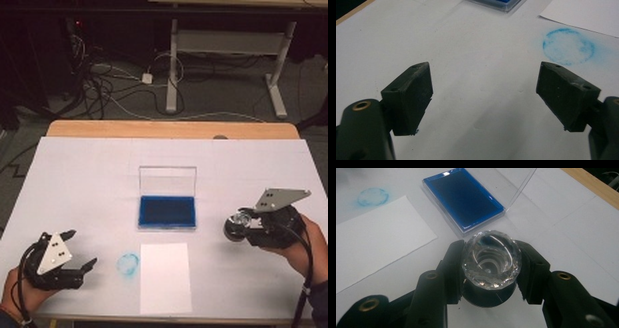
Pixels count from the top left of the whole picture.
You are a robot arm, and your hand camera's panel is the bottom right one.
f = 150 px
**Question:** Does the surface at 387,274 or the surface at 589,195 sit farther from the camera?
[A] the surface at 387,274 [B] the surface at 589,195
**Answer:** B

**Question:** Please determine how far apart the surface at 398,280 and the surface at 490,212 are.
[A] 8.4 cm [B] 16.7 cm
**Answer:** B

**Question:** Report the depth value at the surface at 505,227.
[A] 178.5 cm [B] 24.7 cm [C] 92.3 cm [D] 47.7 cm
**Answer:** B

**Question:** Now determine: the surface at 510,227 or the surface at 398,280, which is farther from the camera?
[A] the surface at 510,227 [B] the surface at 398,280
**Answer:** A

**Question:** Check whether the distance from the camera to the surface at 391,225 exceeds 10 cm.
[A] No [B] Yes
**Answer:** B

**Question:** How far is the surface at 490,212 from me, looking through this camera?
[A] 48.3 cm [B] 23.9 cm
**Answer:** B

